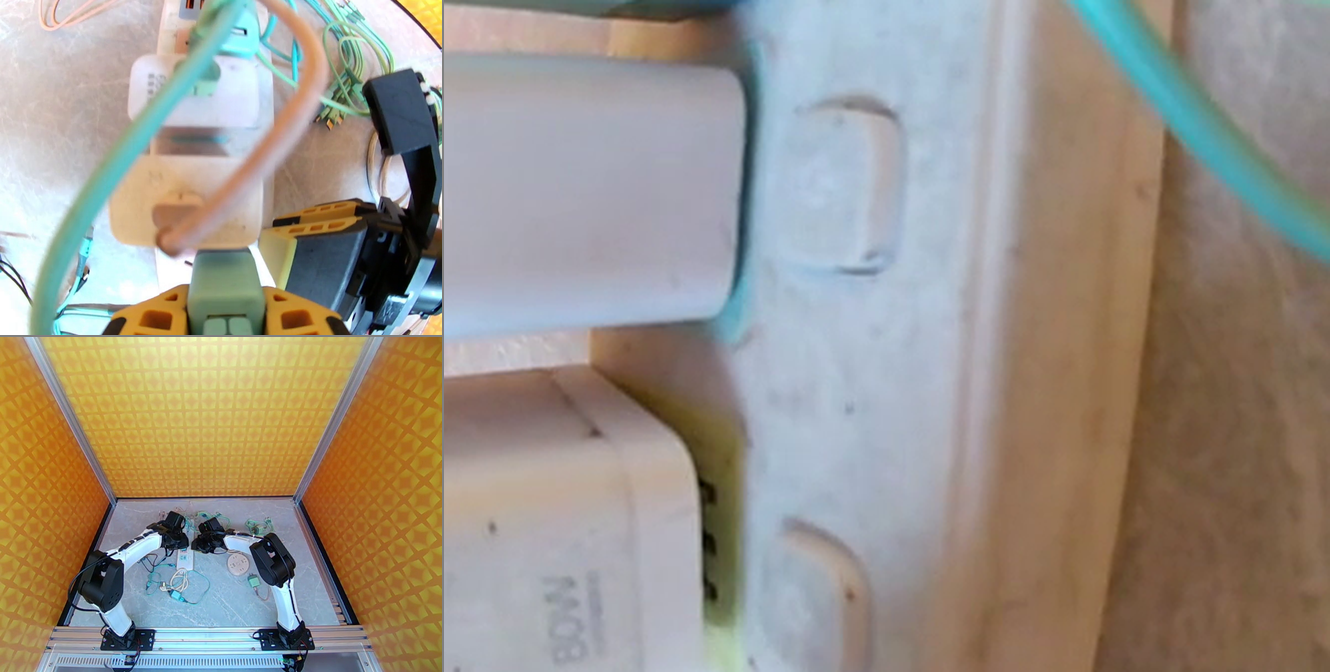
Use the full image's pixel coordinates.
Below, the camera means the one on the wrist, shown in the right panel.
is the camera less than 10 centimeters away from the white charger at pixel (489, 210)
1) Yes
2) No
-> 1
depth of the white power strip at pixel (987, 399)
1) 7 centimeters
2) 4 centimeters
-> 1
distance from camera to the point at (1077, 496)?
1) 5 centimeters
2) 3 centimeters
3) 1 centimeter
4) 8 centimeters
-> 4
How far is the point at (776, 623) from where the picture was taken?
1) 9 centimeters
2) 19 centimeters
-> 1
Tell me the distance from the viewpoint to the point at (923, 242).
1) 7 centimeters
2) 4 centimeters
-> 1
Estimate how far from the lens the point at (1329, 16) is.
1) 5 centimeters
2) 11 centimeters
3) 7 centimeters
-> 3
